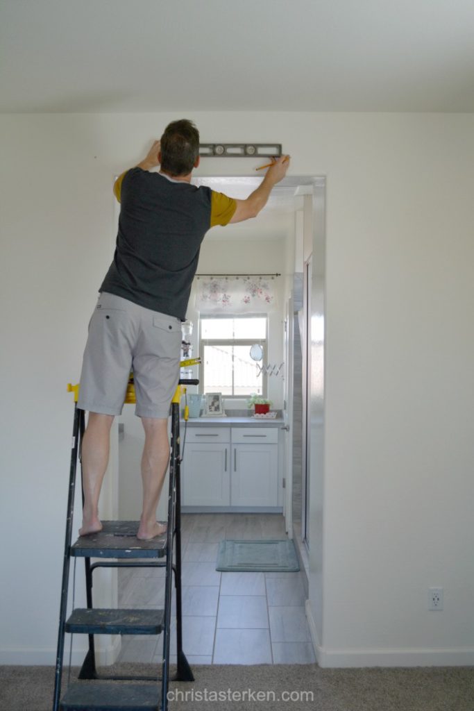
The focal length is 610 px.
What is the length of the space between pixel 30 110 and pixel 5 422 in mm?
1540

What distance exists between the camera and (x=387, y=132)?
3016 millimetres

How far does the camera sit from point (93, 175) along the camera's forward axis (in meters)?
3.02

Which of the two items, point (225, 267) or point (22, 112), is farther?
point (225, 267)

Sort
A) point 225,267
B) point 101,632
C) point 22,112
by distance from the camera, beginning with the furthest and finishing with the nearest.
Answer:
point 225,267, point 22,112, point 101,632

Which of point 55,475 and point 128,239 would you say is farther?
point 55,475

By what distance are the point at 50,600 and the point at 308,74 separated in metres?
2.73

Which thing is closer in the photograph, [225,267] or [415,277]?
[415,277]

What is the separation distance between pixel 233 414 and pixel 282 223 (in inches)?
83.0

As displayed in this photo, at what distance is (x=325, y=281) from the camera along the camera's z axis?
9.94 feet

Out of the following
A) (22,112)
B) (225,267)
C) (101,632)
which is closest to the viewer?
(101,632)

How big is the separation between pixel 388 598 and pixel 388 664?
317mm

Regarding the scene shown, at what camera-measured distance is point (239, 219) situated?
8.11 feet

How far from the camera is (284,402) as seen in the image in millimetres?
6375

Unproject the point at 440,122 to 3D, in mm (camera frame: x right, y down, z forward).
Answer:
(1010, -1156, 3014)

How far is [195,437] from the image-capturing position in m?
5.98

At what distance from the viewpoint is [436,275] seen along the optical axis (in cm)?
303

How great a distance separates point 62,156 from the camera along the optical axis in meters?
3.02

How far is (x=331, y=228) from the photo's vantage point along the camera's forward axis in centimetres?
301

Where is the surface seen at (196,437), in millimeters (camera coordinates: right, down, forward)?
(-397, 811, 5980)

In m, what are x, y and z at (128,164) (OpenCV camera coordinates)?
(-0.54, -0.95, 3.01)

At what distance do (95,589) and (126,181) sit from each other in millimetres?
1980

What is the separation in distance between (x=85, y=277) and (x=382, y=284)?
1.49 metres
